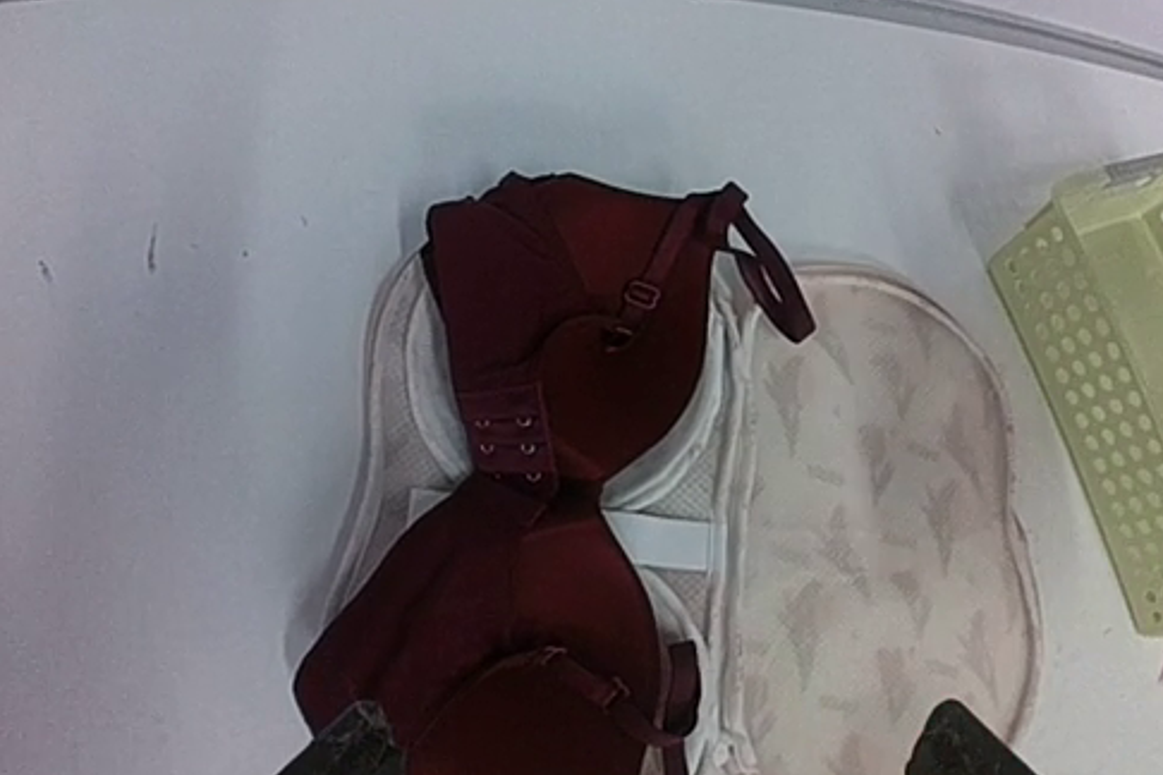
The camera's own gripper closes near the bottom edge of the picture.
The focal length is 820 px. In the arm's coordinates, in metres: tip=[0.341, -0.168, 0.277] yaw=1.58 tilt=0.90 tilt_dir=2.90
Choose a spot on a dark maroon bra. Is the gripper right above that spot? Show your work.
Dark maroon bra: pixel (503, 639)
Where the gripper would land: (489, 696)
Offset right in the picture ~ 0.006 m
Offset up in the picture ~ 0.024 m
Picture right, in the arm's axes = (cos(yaw), sin(yaw)) = (cos(1.58), sin(1.58)) = (-0.009, 1.000)
Picture up, in the arm's axes = (-sin(yaw), cos(yaw)) = (-1.000, -0.009)
Move = offset right * picture right + offset up * picture up = 0.006 * (-0.009, 1.000) + 0.024 * (-1.000, -0.009) = (-0.024, 0.006) m
Goal = tip + move = (0.341, -0.168) + (-0.024, 0.006) = (0.317, -0.162) m
Distance to move = sqrt((-0.024)**2 + 0.006**2) = 0.025 m
Lined up (within 0.02 m)? 0.025 >= 0.02, so no
